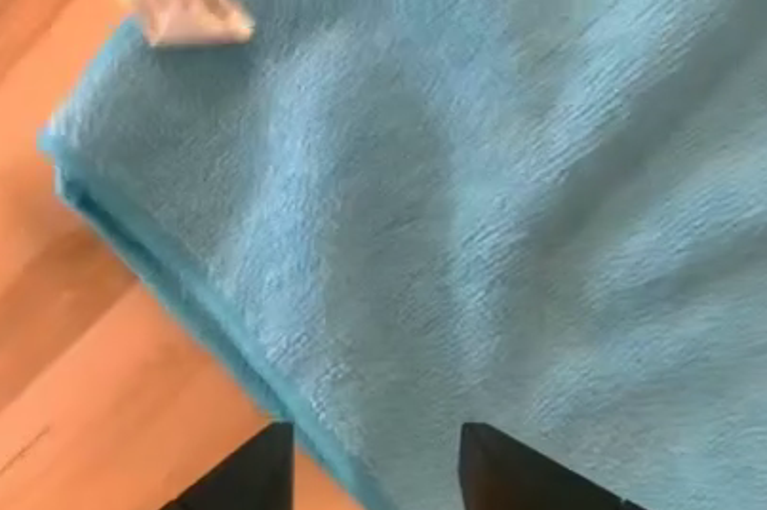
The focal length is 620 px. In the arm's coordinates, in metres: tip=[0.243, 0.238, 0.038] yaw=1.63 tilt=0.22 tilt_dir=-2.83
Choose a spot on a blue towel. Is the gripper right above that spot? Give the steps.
Blue towel: pixel (539, 215)
Where the gripper would land: (381, 397)
Error right in the picture ≈ 0.037 m
Error up in the picture ≈ 0.044 m
Picture right, in the arm's axes = (cos(yaw), sin(yaw)) = (cos(1.63), sin(1.63)) = (-0.059, 0.998)
Picture up, in the arm's axes = (-sin(yaw), cos(yaw)) = (-0.998, -0.059)
Move = error right × picture right + error up × picture up = 0.037 × (-0.059, 0.998) + 0.044 × (-0.998, -0.059) = (-0.046, 0.034) m
Goal = tip + move = (0.243, 0.238) + (-0.046, 0.034) = (0.197, 0.272) m
Length of the move = √((-0.046)² + 0.034²) = 0.057 m
Lined up (within 0.02 m)? 0.057 ≥ 0.02, so no
